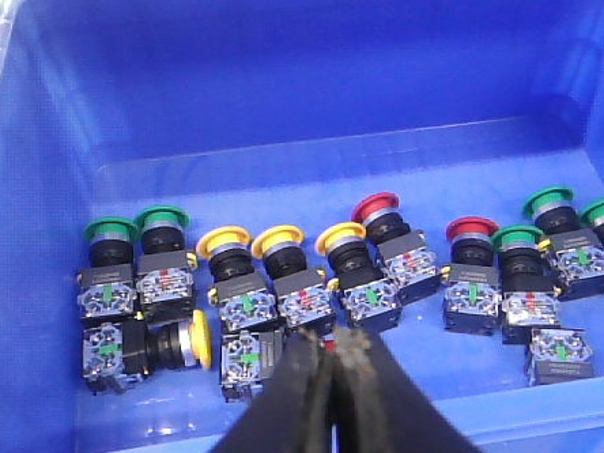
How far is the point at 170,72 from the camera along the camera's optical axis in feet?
1.594

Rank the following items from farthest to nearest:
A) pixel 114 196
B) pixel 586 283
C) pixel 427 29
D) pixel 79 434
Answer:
pixel 114 196
pixel 427 29
pixel 586 283
pixel 79 434

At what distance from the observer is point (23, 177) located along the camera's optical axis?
38.9 centimetres

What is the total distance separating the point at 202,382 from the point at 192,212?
0.143m

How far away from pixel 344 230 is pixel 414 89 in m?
0.140

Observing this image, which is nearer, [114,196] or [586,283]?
[586,283]

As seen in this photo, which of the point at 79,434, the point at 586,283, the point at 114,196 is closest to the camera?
the point at 79,434

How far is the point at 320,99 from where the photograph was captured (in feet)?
1.718

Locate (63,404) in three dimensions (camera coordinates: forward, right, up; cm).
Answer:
(39.8, -13.9, -10.4)

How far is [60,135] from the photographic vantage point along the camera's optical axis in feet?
1.548

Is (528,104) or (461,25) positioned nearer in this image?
(461,25)

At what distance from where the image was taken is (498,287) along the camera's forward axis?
0.434m

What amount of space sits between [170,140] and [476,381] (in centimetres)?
29.7

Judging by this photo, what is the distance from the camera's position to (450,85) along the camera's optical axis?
529 mm

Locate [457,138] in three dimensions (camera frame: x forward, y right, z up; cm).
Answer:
(55.6, 13.1, 7.4)

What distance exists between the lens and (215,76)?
0.493 metres

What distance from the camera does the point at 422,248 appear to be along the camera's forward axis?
0.457 meters

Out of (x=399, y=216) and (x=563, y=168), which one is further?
(x=563, y=168)

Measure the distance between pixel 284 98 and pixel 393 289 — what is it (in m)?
0.177

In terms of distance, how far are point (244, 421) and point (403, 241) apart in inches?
14.98

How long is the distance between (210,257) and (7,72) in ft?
0.547

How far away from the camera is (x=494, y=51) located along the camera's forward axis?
506mm

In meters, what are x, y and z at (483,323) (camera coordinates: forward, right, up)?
(0.431, 0.118, -0.063)
